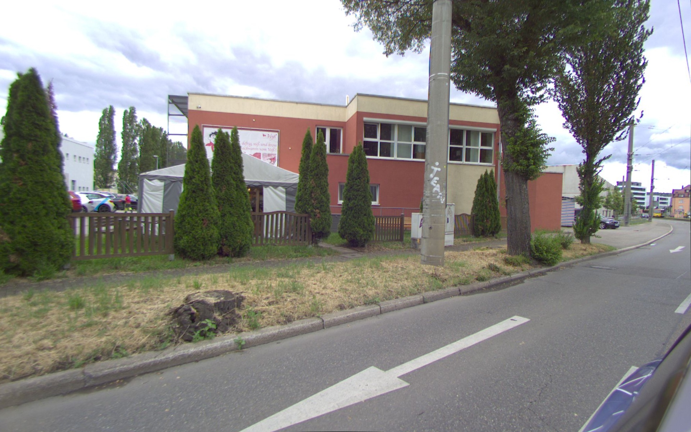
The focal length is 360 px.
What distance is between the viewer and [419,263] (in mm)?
7987

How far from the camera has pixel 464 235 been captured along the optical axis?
53.7 ft

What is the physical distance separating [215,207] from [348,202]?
4.51 metres

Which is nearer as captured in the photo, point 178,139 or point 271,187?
point 271,187

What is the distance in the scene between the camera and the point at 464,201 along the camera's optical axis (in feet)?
65.8

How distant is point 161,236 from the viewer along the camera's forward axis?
7.99m

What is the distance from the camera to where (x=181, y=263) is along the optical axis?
7.86m

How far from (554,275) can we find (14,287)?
11.0 metres

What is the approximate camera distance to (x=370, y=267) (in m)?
7.53

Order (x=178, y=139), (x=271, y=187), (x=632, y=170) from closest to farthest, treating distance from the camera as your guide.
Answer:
1. (x=271, y=187)
2. (x=178, y=139)
3. (x=632, y=170)

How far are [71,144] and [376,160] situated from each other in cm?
6153

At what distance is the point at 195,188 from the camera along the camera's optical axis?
27.1ft

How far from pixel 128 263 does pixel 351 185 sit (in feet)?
21.6

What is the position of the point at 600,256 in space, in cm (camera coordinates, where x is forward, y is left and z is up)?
(1303, -946, -158)

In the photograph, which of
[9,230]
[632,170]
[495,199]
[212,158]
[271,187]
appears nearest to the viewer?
[9,230]

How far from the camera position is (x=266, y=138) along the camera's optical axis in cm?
2008

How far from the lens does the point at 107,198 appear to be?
26.8m

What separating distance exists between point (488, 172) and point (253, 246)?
50.3 ft

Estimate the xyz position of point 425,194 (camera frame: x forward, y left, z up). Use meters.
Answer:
(8.13, -1.93, 0.39)

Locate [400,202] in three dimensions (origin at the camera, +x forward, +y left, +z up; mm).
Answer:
(19251, -3189, 465)

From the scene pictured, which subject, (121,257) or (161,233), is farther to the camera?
(161,233)

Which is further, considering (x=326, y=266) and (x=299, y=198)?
(x=299, y=198)

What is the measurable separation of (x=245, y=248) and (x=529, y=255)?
7.69 m
